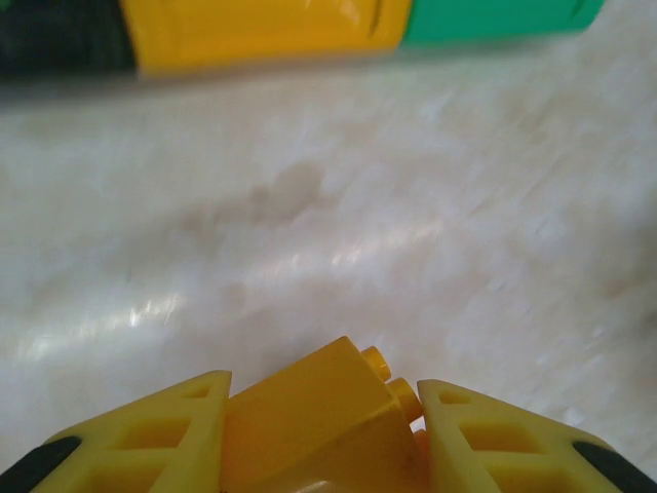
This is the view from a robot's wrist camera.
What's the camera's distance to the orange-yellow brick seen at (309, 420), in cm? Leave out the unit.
8.2
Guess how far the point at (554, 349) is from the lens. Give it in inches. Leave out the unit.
9.6
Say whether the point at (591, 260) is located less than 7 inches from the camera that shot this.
no
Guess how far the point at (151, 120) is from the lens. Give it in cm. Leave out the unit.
19.1
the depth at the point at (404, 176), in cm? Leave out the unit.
22.4
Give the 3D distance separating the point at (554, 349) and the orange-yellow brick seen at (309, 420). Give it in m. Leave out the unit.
0.219
